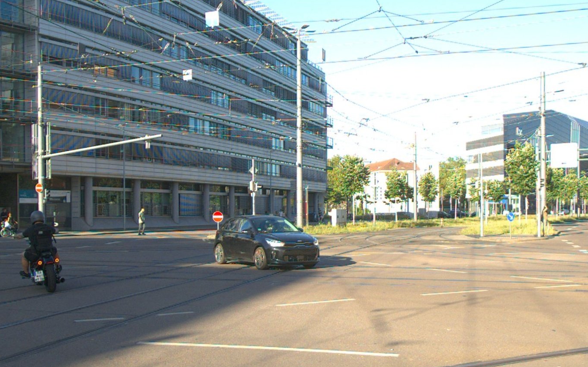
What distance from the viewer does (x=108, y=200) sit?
221ft

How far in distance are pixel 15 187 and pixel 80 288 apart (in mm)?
42623

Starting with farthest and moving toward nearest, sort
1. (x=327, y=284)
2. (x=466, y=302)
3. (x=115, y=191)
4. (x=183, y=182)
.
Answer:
(x=183, y=182) → (x=115, y=191) → (x=327, y=284) → (x=466, y=302)

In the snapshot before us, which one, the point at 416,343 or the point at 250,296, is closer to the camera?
the point at 416,343

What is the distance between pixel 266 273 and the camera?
1758 cm

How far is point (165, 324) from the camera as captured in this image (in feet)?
31.2

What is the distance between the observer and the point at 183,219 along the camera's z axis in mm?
69021

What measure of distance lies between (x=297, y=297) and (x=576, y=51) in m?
15.4

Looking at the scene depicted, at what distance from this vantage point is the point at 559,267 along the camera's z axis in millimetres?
18539

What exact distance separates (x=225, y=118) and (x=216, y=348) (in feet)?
227

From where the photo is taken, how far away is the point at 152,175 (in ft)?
208

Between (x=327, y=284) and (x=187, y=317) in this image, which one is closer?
(x=187, y=317)

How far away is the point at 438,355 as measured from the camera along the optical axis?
7.42m

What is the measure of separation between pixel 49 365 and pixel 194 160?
6343 centimetres

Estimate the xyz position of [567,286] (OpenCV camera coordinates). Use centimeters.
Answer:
(545, 196, 1394)

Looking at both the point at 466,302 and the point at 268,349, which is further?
the point at 466,302

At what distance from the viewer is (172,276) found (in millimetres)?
16858

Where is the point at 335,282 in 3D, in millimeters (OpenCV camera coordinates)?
(899, 2053, 15180)

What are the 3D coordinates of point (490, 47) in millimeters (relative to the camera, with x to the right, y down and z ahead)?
(5096, -3373, 18388)

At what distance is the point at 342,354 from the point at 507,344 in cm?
196

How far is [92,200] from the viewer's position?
56948 millimetres

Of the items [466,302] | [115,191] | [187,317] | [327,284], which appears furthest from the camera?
[115,191]

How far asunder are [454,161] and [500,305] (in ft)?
165
